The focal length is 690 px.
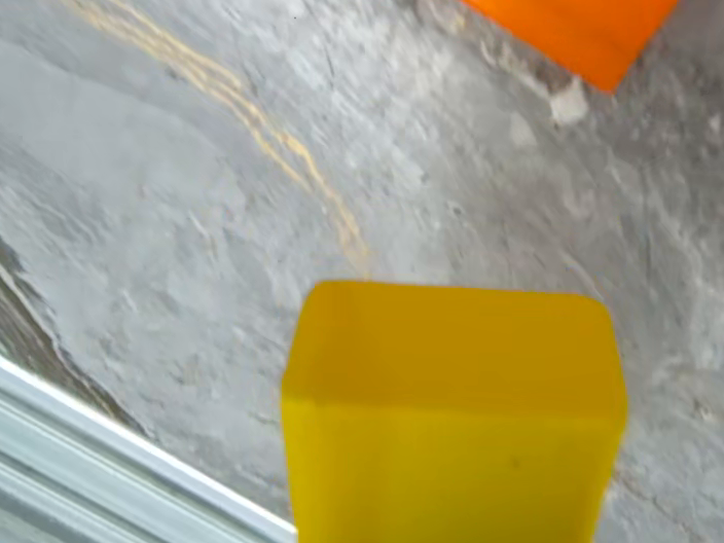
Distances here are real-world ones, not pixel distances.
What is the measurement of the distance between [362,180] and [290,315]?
0.132 feet

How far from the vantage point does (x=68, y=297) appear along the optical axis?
0.18 metres

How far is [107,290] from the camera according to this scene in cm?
17.4

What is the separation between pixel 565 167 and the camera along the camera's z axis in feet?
0.40

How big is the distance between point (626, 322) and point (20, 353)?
0.511 feet

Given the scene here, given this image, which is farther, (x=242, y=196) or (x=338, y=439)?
(x=242, y=196)

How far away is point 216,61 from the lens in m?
0.13

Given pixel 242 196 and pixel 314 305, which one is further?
pixel 242 196

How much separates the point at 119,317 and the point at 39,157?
0.135ft

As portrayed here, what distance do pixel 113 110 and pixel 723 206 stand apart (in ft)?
0.39

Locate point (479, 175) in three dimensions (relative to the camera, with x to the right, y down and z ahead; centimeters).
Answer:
(2.3, -1.7, 12.9)

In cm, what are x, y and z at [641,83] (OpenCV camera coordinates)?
(4.7, -3.0, 11.0)

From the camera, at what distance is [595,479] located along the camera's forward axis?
0.210ft

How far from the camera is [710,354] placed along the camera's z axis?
0.14 meters

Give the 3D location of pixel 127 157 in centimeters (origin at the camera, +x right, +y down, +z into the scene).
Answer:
(-4.8, -2.3, 15.0)

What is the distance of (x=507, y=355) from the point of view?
65mm

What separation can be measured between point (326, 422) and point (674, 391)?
0.11 m

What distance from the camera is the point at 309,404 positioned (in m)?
0.06

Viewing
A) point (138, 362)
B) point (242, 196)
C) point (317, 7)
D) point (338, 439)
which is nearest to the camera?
point (338, 439)

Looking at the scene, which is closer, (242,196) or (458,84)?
(458,84)

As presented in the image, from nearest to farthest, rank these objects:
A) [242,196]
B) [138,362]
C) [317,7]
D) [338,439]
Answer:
[338,439]
[317,7]
[242,196]
[138,362]

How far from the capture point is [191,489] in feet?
0.69
